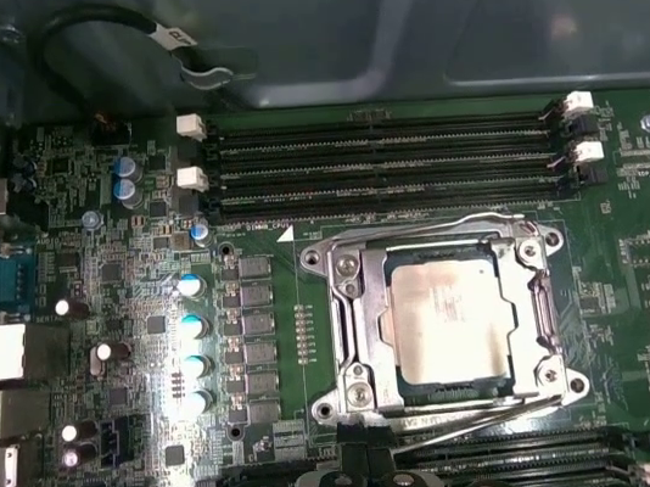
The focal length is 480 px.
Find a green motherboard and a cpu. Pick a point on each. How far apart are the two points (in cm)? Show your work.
Green motherboard: pixel (264, 207), depth ≈ 18.4 cm
Cpu: pixel (453, 323), depth ≈ 17.5 cm
Offset across the image ≈ 8.2 cm
Depth offset = 18.4 − 17.5 = 0.9 cm
Distance = √(offset across the image² + depth offset²) = √(8.2² + 0.9²) = 8.2 cm
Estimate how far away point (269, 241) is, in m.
0.185
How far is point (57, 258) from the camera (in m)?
0.180
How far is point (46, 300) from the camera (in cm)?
17.7
